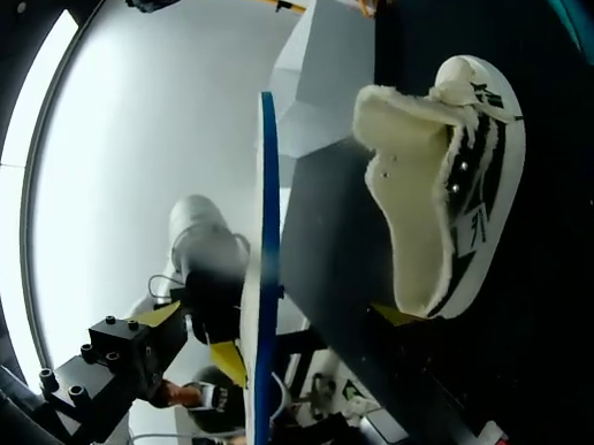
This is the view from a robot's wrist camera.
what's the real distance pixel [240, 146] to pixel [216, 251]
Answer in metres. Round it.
1.3 m
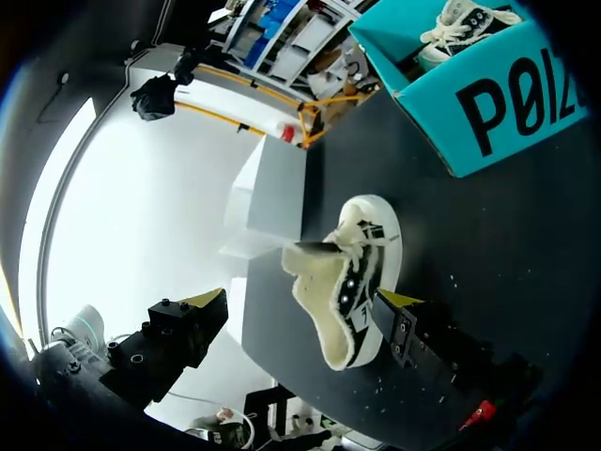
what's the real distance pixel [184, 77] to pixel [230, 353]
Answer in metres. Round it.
2.5 m
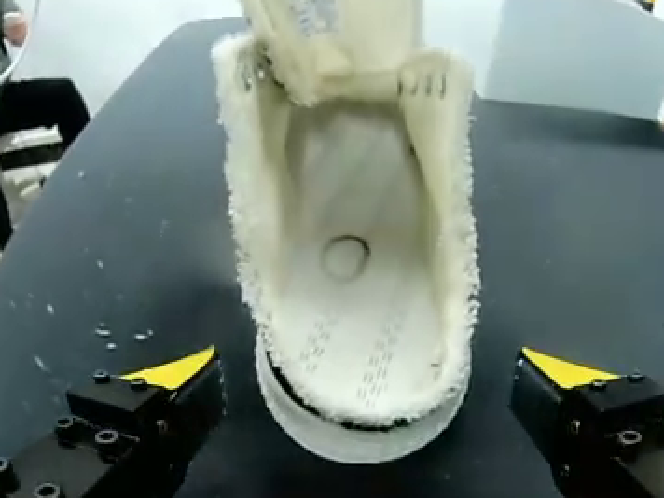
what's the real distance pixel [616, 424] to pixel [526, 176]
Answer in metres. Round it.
0.2 m
